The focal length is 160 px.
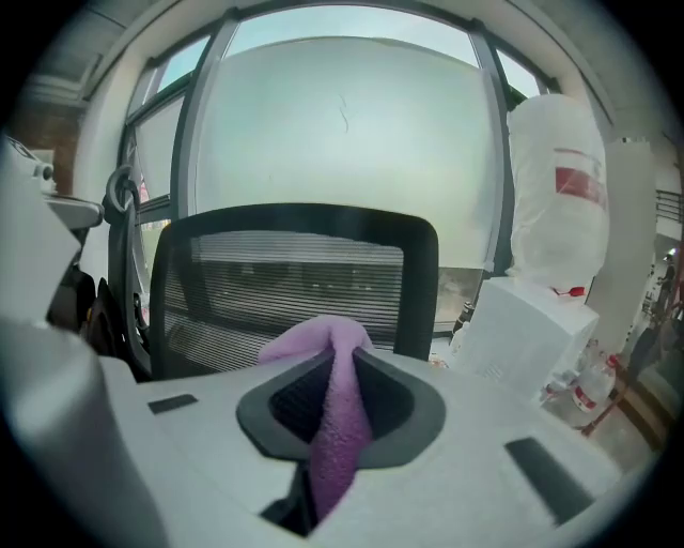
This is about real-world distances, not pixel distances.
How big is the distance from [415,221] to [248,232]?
23.4 cm

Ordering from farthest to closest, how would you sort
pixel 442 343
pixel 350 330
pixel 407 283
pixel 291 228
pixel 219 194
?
pixel 442 343 > pixel 219 194 > pixel 291 228 > pixel 407 283 > pixel 350 330

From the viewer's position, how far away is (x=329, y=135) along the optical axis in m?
0.58

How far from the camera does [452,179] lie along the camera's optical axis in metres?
0.62

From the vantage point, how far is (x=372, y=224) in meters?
0.19

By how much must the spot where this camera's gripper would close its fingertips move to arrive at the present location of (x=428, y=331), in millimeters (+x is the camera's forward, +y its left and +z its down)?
(65, -107, 19)

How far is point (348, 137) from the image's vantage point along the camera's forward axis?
0.59 m

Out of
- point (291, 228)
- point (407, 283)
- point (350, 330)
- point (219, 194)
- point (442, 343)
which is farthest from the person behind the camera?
point (442, 343)

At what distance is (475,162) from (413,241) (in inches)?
34.19

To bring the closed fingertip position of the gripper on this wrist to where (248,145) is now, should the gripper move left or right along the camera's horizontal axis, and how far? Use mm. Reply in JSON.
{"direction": "left", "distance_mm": 448}

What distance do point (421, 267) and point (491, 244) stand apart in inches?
35.53

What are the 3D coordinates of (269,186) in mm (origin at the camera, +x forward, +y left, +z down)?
(657, 338, -384)

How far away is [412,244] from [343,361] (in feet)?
0.49

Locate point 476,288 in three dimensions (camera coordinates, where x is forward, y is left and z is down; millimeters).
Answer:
(831, -820, 113)

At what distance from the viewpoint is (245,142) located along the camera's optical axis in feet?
1.93

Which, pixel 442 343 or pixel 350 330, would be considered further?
pixel 442 343

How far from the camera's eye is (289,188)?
2.167ft

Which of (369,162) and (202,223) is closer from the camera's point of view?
(202,223)

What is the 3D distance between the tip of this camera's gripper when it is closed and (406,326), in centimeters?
11.3

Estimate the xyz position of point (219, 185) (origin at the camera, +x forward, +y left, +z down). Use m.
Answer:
(0.651, 0.633, -0.433)

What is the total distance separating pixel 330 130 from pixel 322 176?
0.22m

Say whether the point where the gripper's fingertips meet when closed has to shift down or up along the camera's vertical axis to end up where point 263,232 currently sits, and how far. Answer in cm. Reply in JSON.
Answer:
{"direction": "up", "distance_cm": 10.8}

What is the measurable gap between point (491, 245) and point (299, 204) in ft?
3.29

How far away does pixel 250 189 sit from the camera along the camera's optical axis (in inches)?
26.03

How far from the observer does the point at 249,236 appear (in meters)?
0.22

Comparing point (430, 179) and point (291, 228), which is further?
point (430, 179)

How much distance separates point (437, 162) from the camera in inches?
23.72
